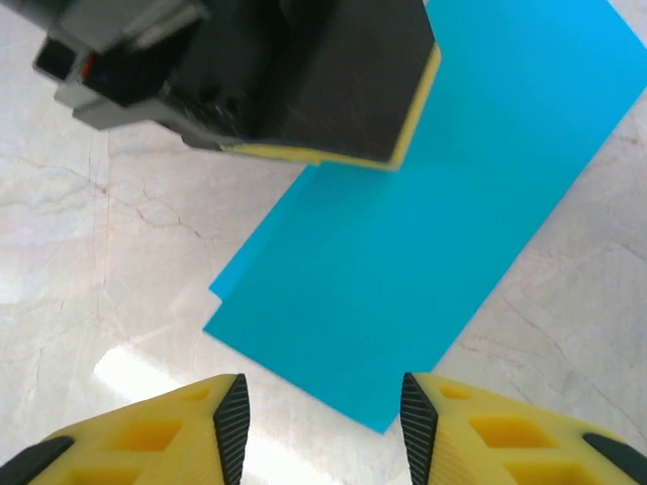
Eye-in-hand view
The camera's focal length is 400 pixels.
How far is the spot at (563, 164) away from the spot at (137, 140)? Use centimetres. 19.1cm
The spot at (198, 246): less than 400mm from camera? yes
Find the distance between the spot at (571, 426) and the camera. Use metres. 0.064m
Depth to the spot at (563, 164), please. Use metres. 0.168m
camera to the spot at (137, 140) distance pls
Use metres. 0.186m
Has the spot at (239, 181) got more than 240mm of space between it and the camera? no
